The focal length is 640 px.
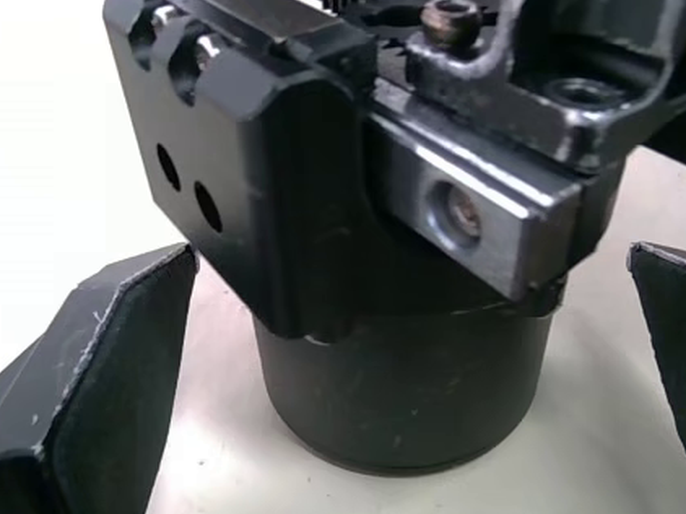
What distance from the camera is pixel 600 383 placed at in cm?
10.4

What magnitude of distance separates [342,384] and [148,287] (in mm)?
28

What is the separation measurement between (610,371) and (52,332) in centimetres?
8.4

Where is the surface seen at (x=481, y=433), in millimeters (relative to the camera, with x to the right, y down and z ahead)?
(20, 25, 92)

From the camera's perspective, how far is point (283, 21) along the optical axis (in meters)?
0.059

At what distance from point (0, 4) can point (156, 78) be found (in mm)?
227

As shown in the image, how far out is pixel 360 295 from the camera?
0.066 m

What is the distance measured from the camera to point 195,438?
102 mm

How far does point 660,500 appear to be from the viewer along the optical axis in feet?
0.293

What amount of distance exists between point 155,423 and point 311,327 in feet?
0.110

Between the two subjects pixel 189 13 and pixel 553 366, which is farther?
pixel 553 366

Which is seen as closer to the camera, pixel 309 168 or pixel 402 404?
pixel 309 168

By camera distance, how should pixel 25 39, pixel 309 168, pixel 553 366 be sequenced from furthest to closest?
pixel 25 39 > pixel 553 366 > pixel 309 168

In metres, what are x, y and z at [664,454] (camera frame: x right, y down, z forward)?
(0.048, 0.029, 0.094)

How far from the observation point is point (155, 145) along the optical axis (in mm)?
71

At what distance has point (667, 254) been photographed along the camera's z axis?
3.55 inches

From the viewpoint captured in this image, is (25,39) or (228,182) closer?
(228,182)

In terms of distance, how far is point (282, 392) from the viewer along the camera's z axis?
98 millimetres

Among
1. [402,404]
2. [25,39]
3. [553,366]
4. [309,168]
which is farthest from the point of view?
[25,39]

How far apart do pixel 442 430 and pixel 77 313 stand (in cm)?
4.9

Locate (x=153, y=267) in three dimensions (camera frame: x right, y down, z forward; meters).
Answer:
(-0.025, 0.001, 0.085)

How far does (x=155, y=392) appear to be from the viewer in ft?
0.281
